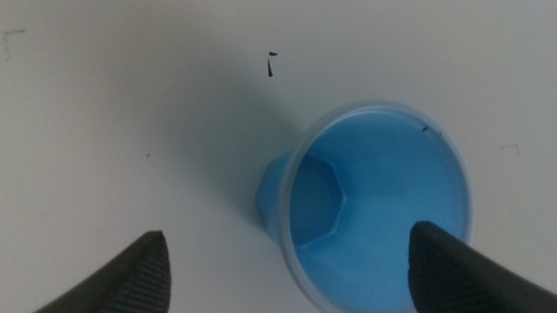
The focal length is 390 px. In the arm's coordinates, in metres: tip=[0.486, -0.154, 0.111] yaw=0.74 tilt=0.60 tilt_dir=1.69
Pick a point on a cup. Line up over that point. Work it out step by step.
Cup: at (382, 204)
Going straight down, the gripper lands at: (231, 239)
Offset right in the picture ~ 0.062 m
Offset up in the picture ~ 0.014 m
Picture right, in the arm's axes = (cos(yaw), sin(yaw)) = (cos(0.74), sin(0.74)) = (0.738, 0.674)
Picture up, in the arm's axes = (-sin(yaw), cos(yaw)) = (-0.674, 0.738)
Move = offset right * picture right + offset up * picture up = 0.062 * (0.738, 0.674) + 0.014 * (-0.674, 0.738) = (0.036, 0.052) m
Target = tip + move = (0.486, -0.154) + (0.036, 0.052) = (0.522, -0.102) m
Distance to move = sqrt(0.036**2 + 0.052**2) = 0.063 m
Lined up already (within 0.02 m)? 0.063 >= 0.02, so no
